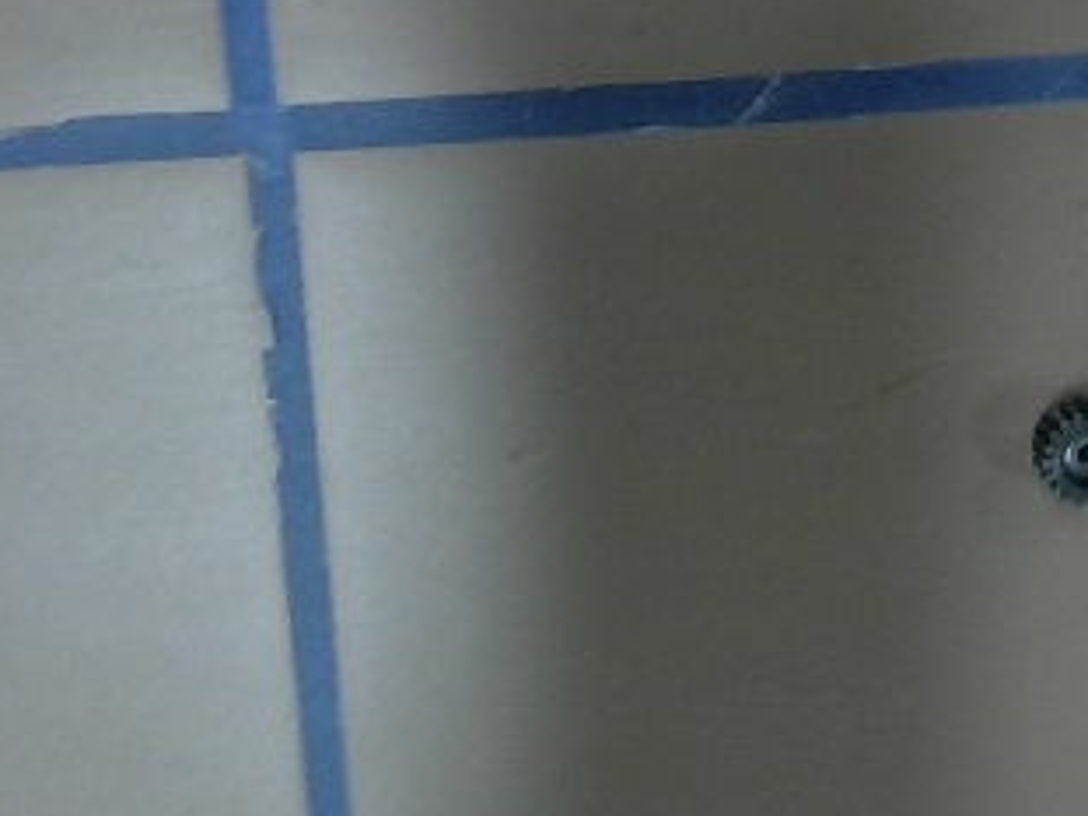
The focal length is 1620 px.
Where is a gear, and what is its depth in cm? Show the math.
Location: (1086, 439)
Edge pixels: (1086, 397), (1086, 502)
Size in pixels = 502 − 397 = 105 px
Actual size ≈ 2.3 cm
Depth = focal length × actual size / size in pixels = 1620 × 2.3 / 105 = 35.5 cm
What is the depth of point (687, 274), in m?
0.342
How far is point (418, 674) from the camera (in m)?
0.365
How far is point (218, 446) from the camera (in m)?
0.352
